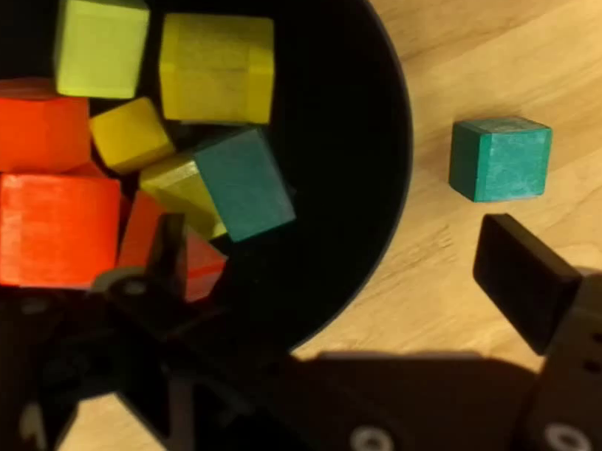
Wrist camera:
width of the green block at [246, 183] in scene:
28 mm
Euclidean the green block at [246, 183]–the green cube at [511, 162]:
123 mm
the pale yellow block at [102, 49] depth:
188 mm
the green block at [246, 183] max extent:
41 mm
